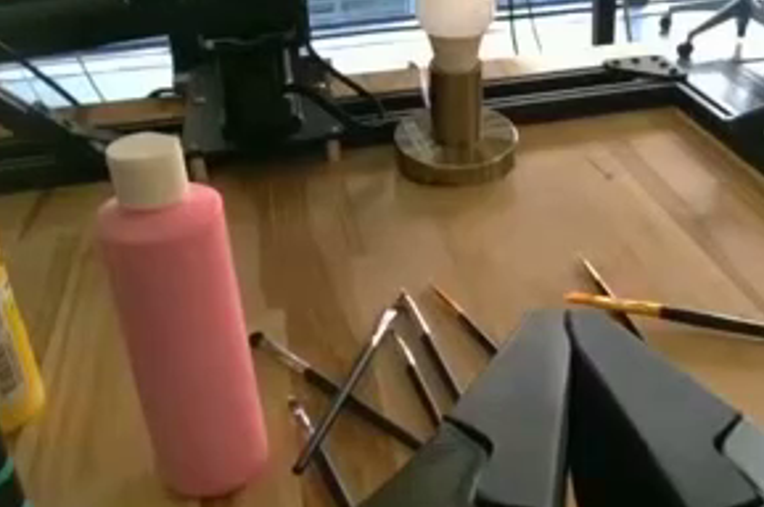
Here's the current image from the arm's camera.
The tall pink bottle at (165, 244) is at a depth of 32.0 centimetres.
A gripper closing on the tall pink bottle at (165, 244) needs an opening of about 4.4 centimetres.
